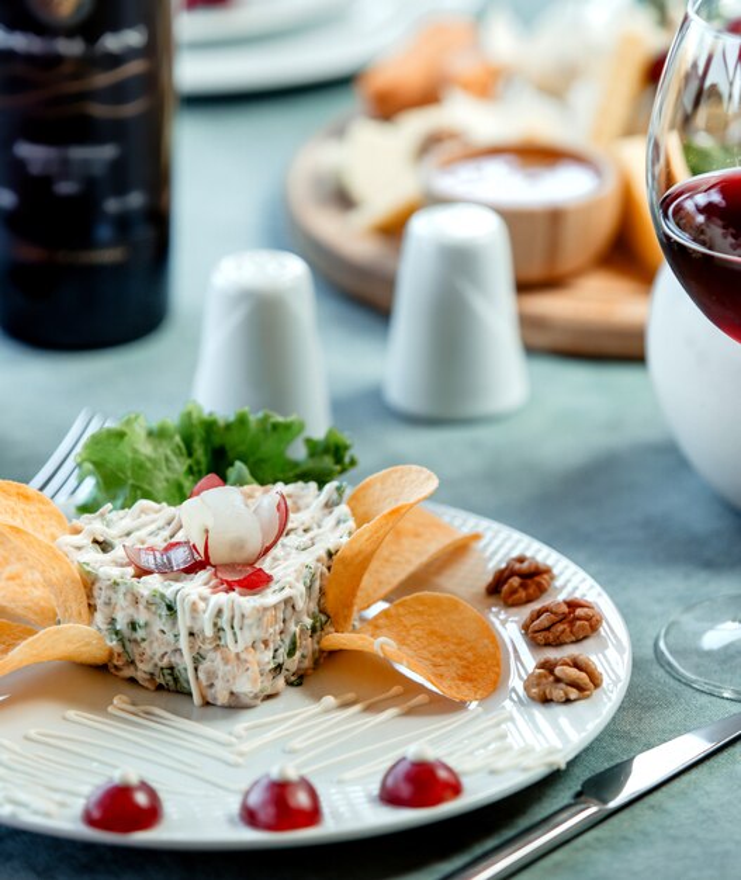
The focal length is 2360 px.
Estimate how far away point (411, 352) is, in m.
0.93
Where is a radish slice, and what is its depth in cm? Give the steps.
Location: (234, 525)
Edges: (183, 526), (287, 523)
Size in the image = √((287 - 183)² + (526 - 523)²) = 104 px
Real size ≈ 3.1 cm
Depth = focal length · real size / size in the image = 2360 · 3.1 / 104 = 70.3 cm
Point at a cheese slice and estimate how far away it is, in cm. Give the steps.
Location: (637, 204)
Edges: (627, 138), (651, 274)
Size in the image = √((651 - 627)² + (274 - 138)²) = 138 px
Real size ≈ 6.0 cm
Depth = focal length · real size / size in the image = 2360 · 6.0 / 138 = 102.6 cm
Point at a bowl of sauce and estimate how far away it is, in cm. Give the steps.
Location: (536, 201)
Edges: (428, 158), (616, 234)
Size in the image = √((616 - 428)² + (234 - 158)²) = 203 px
Real size ≈ 8.7 cm
Depth = focal length · real size / size in the image = 2360 · 8.7 / 203 = 101.1 cm
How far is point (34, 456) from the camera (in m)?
0.88
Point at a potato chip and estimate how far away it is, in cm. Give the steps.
Location: (432, 643)
Edges: (325, 636), (501, 662)
Size in the image = √((501 - 325)² + (662 - 636)²) = 178 px
Real size ≈ 5.3 cm
Depth = focal length · real size / size in the image = 2360 · 5.3 / 178 = 70.3 cm
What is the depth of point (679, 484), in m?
0.87
